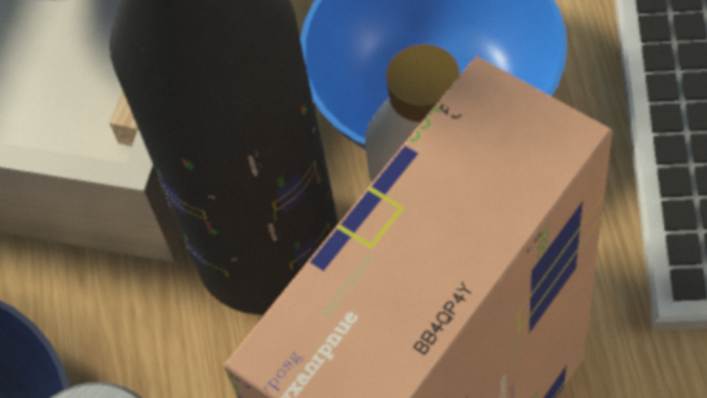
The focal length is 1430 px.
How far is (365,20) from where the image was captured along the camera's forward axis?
0.78 meters

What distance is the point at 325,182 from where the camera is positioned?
26.33 inches

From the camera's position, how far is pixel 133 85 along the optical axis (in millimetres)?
562

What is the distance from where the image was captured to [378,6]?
2.557 ft

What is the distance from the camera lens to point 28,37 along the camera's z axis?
0.81 m

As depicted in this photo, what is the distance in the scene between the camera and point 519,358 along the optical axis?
1.878 feet

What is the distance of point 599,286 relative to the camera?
0.71 m
